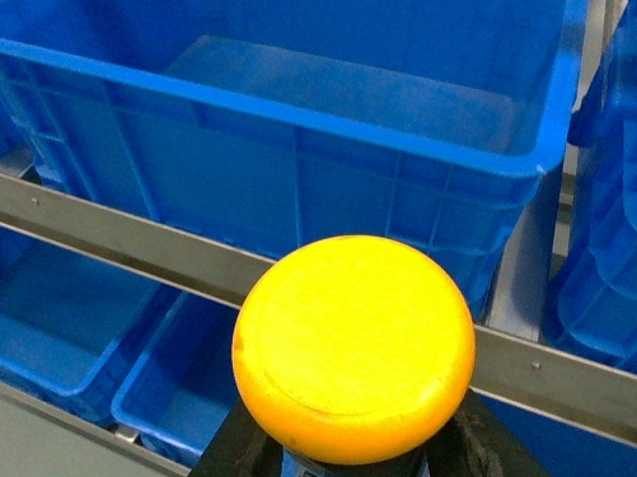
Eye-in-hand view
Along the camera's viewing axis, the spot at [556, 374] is 14.1 inches out.
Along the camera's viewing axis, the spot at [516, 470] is 2.7 inches out.
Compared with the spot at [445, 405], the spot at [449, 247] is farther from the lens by 9.7 inches.
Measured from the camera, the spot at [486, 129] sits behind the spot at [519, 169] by 10.4 inches.
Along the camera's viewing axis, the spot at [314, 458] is 2.8 inches out.
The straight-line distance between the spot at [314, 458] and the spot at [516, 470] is 1.1 inches.
